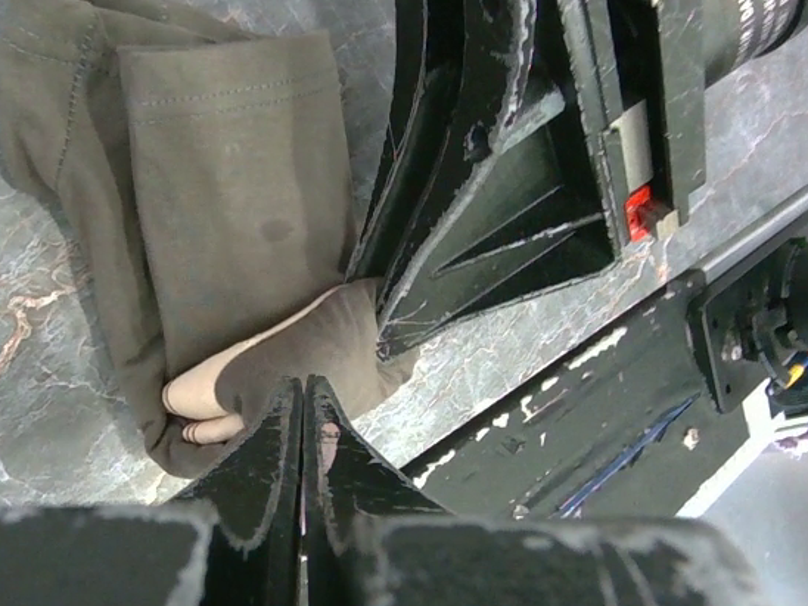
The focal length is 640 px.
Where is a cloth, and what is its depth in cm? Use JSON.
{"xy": [170, 114], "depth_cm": 16.3}
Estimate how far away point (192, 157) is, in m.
0.169
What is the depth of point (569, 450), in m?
0.300
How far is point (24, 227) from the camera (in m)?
0.177
